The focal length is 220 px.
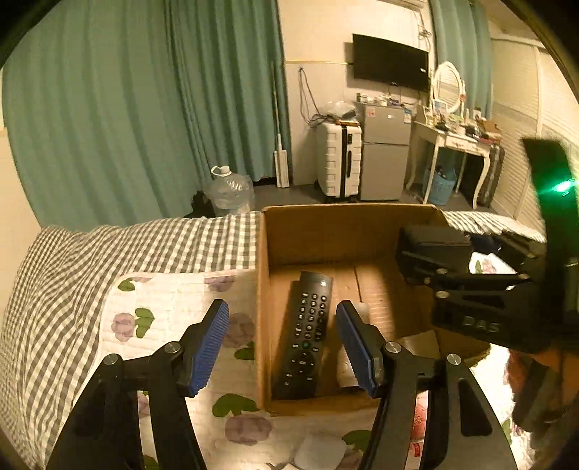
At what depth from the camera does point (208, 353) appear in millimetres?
85

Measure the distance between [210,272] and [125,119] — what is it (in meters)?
1.230

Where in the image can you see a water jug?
(230,193)

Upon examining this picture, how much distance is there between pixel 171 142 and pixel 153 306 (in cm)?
162.5

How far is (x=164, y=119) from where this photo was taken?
4.265 ft

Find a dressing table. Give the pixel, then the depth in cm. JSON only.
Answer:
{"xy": [452, 145], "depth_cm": 121.5}

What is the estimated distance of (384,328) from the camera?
24.1 cm

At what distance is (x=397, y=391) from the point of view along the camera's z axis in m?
0.052

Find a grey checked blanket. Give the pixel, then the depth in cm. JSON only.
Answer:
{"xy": [145, 246], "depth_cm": 36.2}

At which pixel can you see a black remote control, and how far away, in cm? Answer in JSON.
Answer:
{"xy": [304, 334], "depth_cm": 23.0}

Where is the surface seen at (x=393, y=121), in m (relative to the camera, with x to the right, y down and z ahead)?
(0.815, -0.915, 1.276)

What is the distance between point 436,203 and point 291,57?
1.752 metres

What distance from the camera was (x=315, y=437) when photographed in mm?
170

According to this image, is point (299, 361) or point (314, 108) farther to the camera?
point (314, 108)

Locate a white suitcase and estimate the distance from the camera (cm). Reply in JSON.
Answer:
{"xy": [338, 163], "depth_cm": 148.5}

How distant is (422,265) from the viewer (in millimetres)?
136

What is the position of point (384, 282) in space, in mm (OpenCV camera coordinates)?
(143, 48, 283)

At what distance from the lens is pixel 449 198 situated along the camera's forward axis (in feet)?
5.624

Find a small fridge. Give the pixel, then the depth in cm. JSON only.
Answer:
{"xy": [385, 152], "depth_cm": 142.9}

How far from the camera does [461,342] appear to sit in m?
0.165

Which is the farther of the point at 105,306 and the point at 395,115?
the point at 395,115

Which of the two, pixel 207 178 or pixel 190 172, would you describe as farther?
pixel 207 178

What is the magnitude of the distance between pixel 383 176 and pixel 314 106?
0.810m
